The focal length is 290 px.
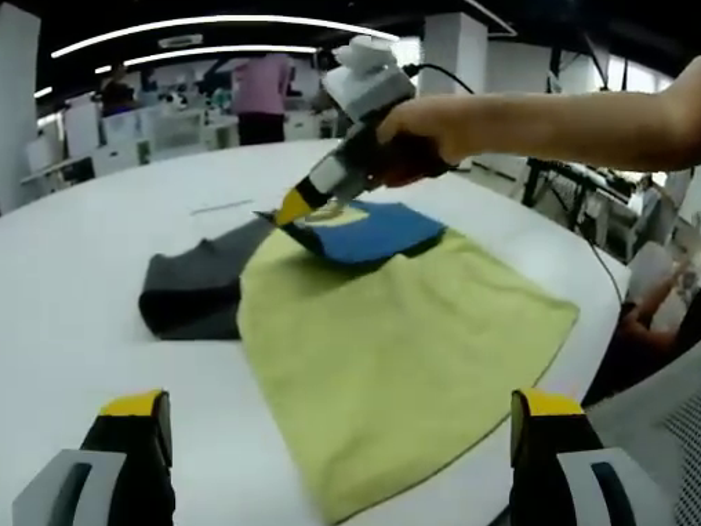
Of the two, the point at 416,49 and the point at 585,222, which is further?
the point at 416,49

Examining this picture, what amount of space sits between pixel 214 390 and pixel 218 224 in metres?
0.313

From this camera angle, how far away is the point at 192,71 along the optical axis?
4271 millimetres

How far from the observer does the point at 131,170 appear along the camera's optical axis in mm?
768

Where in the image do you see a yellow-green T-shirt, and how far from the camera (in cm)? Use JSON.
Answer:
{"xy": [396, 347], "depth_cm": 25.2}

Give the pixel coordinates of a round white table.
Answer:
[25, 305]

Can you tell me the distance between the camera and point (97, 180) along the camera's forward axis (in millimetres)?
706

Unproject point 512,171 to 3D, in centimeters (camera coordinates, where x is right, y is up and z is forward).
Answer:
(268.2, 151.3, 414.6)

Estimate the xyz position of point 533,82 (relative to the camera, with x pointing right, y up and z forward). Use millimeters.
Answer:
(2969, 2924, 3359)

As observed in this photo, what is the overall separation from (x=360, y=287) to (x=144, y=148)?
89.37 inches

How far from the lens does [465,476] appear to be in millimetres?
151

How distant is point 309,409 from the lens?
0.636 ft

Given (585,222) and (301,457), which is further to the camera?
(585,222)

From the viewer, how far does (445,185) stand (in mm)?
726

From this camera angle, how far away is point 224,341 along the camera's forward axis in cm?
24.3

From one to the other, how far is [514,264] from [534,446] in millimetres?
397

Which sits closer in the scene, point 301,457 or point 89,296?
point 301,457

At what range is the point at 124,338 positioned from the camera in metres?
0.223

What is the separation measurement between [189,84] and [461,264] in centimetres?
626.1
